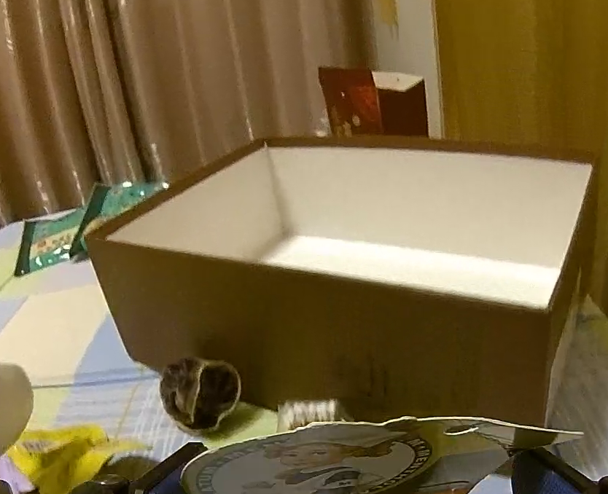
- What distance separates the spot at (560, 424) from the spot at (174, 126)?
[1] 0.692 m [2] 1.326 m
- 2
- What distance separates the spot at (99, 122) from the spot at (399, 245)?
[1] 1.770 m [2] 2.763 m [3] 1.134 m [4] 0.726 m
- 3
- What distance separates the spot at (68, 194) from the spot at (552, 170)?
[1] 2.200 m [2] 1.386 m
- 2
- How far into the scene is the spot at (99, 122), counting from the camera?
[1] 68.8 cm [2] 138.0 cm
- 2
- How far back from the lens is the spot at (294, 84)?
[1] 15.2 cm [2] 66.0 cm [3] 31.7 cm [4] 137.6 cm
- 4
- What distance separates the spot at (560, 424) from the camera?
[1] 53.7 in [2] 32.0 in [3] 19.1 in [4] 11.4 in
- 4
